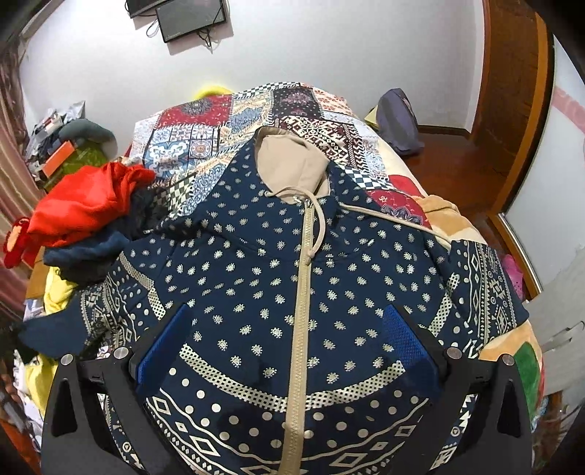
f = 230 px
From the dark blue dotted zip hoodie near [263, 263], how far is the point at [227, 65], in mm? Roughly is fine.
1393 mm

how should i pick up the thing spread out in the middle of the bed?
pinch the fabric near the hood or shoulders and lift it gently, keeping clear of the drawstrings.

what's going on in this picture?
a dark navy patterned zip-up jacket is spread out on a bed with a patchwork cover, with piles of clothes on the left and a doorway at the back right.

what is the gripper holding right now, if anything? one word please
nothing

